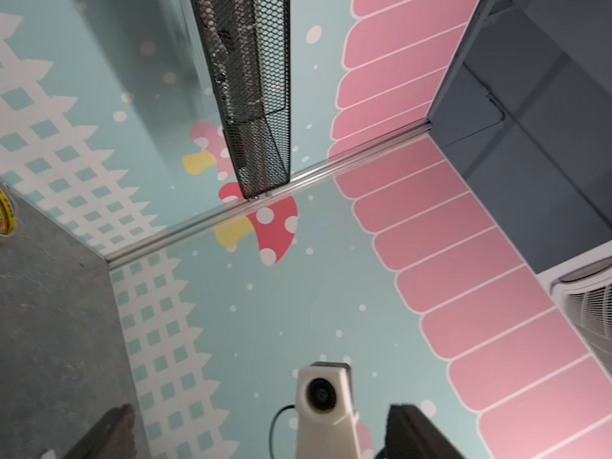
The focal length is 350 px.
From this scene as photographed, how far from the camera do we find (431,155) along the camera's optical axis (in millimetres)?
1025

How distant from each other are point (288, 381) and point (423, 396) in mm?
282

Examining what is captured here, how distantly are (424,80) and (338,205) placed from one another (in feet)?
1.159

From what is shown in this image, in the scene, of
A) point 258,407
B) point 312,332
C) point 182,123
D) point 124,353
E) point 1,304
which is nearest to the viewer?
point 1,304

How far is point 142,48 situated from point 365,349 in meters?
0.699

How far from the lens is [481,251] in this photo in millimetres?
914

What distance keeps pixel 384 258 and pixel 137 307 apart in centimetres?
62.5

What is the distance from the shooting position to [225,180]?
2.732 feet

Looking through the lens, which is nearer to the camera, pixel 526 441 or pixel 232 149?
pixel 232 149

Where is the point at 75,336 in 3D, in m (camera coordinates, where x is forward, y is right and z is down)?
(0.513, -0.375, 0.164)

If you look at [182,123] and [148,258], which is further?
[148,258]

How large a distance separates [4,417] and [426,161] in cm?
100.9

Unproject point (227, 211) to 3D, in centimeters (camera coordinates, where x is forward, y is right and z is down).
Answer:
(92.1, -21.7, -4.7)

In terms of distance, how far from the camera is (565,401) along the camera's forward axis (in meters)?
0.789

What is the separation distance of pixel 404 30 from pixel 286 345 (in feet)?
2.189

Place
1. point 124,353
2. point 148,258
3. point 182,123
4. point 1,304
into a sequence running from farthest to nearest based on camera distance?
point 148,258, point 124,353, point 182,123, point 1,304

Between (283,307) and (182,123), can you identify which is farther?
(283,307)

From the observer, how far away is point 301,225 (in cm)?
92.3

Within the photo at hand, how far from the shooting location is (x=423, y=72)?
0.884 metres

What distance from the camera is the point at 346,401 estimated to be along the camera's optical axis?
0.241 m

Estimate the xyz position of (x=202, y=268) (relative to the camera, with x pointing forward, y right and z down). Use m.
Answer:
(0.863, -0.269, 0.094)

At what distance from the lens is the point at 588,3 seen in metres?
1.995

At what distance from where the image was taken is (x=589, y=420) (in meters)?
0.777
